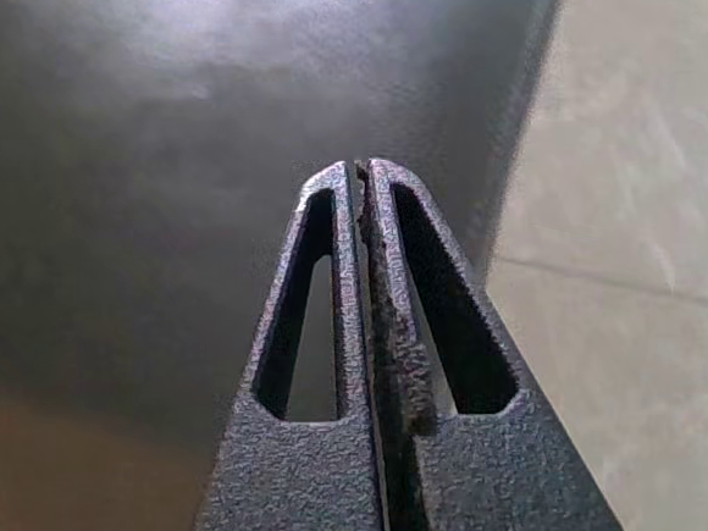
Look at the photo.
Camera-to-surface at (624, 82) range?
It's 1.097 m away.
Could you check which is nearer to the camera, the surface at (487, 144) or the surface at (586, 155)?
The surface at (487, 144), by the look of it.
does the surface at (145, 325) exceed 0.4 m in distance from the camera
no
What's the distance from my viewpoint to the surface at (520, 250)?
0.922 m or so.
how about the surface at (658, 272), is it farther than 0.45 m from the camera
yes
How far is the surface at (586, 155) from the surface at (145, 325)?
Approximately 0.900 m.
